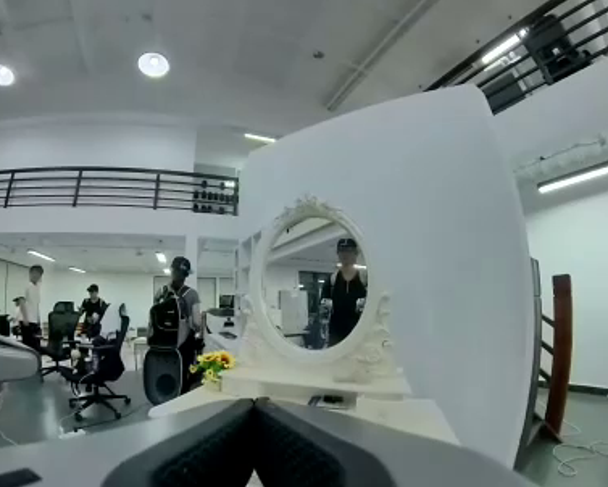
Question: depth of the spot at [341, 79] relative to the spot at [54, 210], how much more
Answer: 7.0 ft

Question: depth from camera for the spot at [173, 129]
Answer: 14.3 ft

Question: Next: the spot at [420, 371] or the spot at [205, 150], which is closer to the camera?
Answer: the spot at [420, 371]

